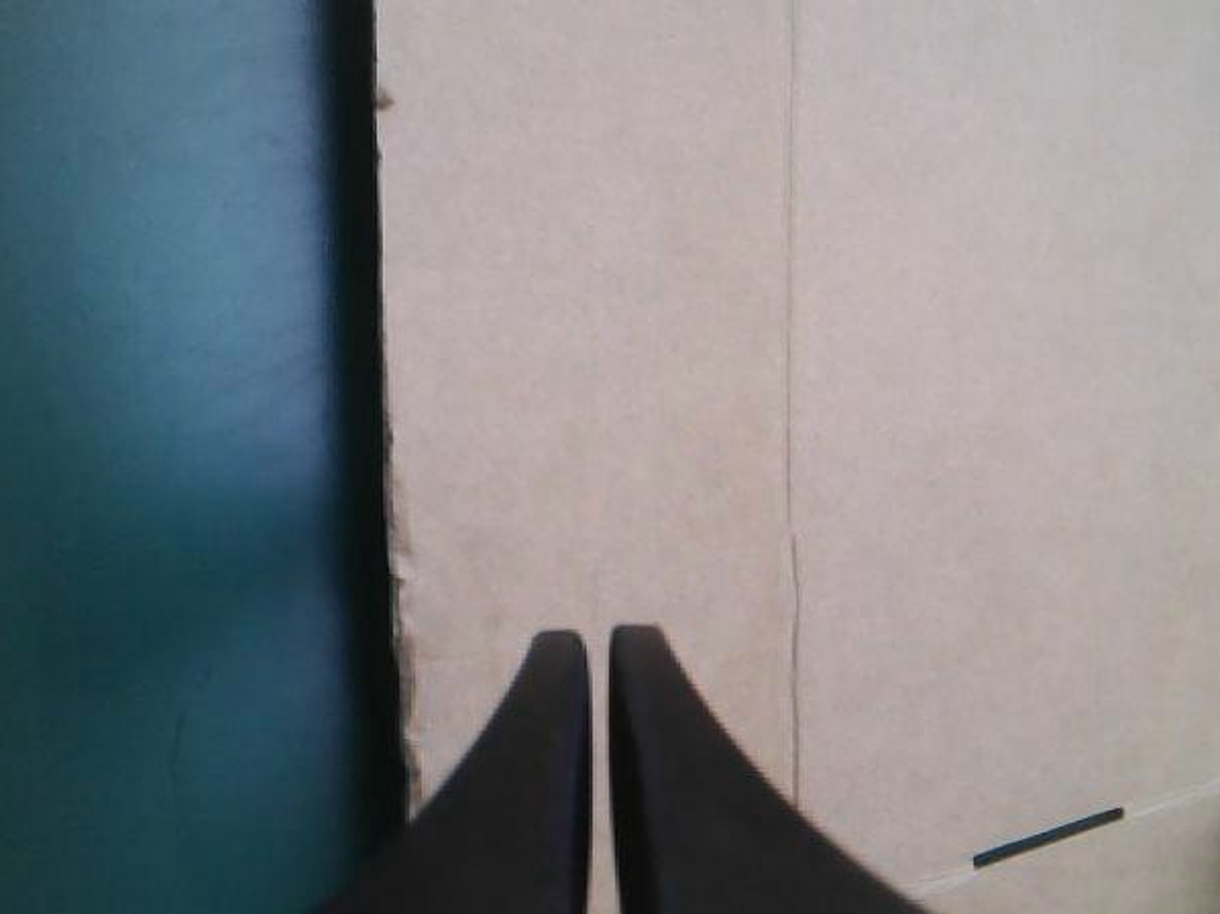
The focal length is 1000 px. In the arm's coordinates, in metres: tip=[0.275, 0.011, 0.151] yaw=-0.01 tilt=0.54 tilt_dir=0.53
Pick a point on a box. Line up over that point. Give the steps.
Box: at (801, 369)
Where the gripper would land: (406, 573)
Offset right in the picture ≈ 0.096 m
Offset up in the picture ≈ 0.035 m
Picture right, in the arm's axes = (cos(yaw), sin(yaw)) = (cos(-0.01), sin(-0.01)) = (1.000, -0.010)
Picture up, in the arm's axes = (-sin(yaw), cos(yaw)) = (0.010, 1.000)
Move = offset right · picture right + offset up · picture up = 0.096 · (1.000, -0.010) + 0.035 · (0.010, 1.000) = (0.096, 0.034) m
Goal = tip + move = (0.275, 0.011) + (0.096, 0.034) = (0.371, 0.045) m
Length of the move = √(0.096² + 0.034²) = 0.102 m
Lined up before moving (within 0.02 m)? 0.102 ≥ 0.02, so no
